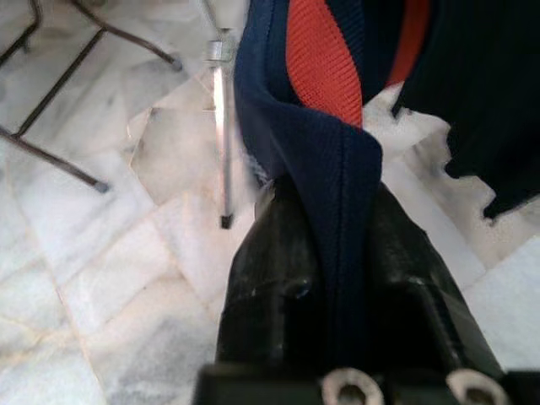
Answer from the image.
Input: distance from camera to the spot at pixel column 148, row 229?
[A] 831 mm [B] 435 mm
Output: A
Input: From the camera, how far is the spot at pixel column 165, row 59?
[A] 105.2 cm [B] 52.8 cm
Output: A
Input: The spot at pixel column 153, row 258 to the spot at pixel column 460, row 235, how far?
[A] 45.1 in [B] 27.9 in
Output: B
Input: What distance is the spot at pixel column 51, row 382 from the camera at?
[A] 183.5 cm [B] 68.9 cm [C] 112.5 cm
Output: B
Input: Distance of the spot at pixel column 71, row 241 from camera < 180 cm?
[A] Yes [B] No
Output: A
